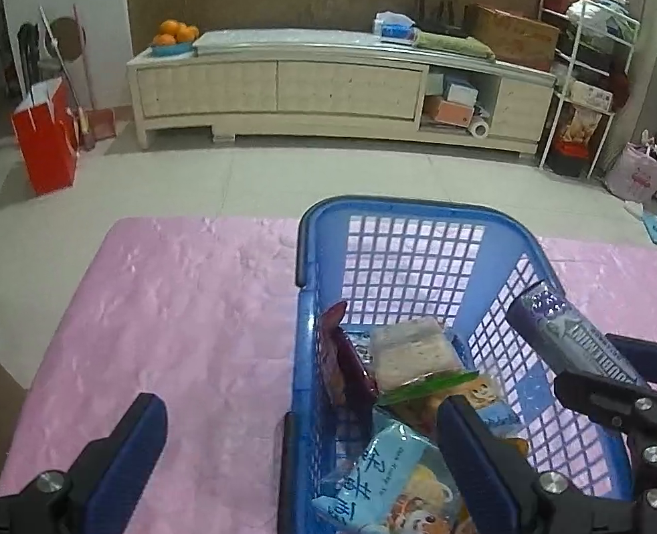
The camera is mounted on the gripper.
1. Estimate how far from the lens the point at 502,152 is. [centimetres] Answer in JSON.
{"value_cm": 172.5}
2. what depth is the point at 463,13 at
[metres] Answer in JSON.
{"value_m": 1.534}
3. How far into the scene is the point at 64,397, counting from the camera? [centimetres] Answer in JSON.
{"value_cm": 29.1}
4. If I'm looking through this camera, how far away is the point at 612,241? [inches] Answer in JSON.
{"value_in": 52.4}
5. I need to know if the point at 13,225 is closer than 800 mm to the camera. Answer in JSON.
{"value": false}
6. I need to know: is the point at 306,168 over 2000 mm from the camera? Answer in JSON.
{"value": false}
